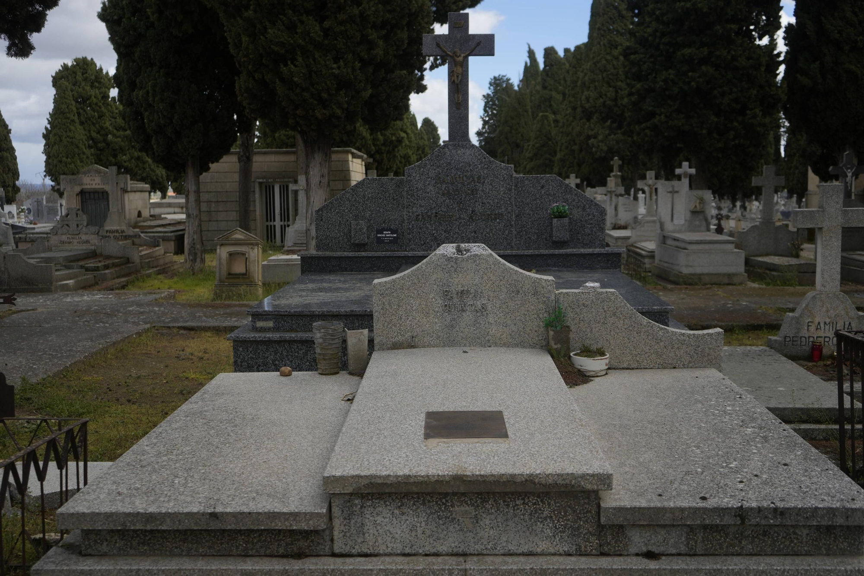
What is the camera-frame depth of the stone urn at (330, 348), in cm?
530.5
